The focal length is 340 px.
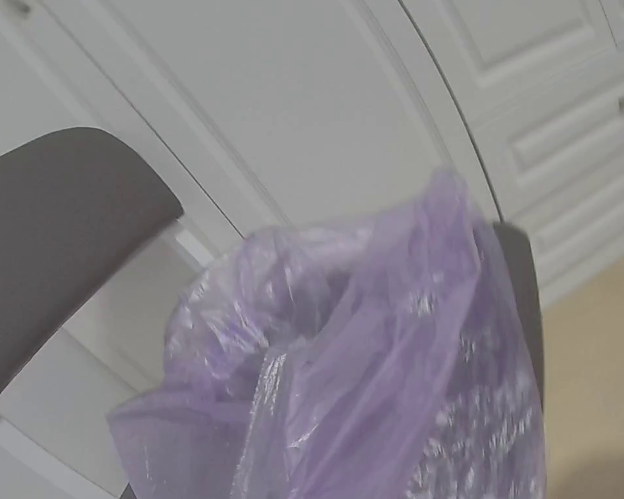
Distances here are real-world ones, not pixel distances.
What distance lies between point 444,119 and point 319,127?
0.198 m

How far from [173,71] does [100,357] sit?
532 mm

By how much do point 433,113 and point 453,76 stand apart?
69 millimetres

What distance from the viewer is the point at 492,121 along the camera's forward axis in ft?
1.725

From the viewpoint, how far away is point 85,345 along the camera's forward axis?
22.47 inches

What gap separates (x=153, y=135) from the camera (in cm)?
48.0

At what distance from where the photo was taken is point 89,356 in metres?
0.600

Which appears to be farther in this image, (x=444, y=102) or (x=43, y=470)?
(x=444, y=102)

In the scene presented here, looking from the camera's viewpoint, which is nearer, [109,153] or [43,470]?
[43,470]

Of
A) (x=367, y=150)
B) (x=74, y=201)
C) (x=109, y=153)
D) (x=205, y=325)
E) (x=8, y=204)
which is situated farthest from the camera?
(x=367, y=150)

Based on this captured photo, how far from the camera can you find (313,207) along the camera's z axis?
1.798 ft

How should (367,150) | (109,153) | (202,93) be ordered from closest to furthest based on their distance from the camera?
(109,153) → (202,93) → (367,150)

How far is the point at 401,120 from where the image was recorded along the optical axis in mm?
517

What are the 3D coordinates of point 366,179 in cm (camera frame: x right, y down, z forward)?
(8.4, -11.2, 54.2)

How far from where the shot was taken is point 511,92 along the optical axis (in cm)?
51.2

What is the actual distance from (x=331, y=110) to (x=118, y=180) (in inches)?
12.16

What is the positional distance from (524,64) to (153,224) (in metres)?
0.625

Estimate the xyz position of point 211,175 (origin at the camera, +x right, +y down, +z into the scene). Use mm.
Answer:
(-151, -116, 512)

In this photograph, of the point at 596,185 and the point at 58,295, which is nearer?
the point at 58,295

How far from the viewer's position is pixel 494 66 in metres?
0.498

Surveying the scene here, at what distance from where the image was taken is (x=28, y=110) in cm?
43.2

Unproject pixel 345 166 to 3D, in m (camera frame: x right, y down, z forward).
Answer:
(0.052, -0.129, 0.532)

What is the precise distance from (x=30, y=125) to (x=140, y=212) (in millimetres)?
275
